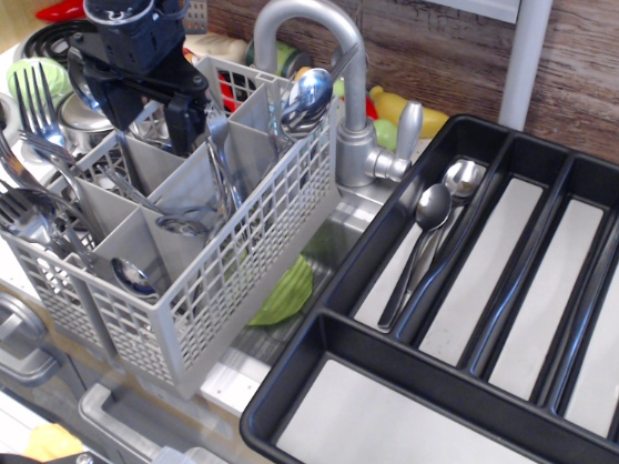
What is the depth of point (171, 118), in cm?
43.6
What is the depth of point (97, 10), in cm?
38.7
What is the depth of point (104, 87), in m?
0.45
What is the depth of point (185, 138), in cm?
45.0
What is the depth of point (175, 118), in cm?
43.3
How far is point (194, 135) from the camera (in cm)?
47.2
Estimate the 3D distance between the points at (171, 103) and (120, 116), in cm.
7.1
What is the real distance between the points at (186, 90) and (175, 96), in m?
0.02
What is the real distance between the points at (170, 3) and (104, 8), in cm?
4.4
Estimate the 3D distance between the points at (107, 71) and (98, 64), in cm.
0.7
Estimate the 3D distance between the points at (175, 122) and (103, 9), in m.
0.08
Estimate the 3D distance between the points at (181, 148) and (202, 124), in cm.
2.3
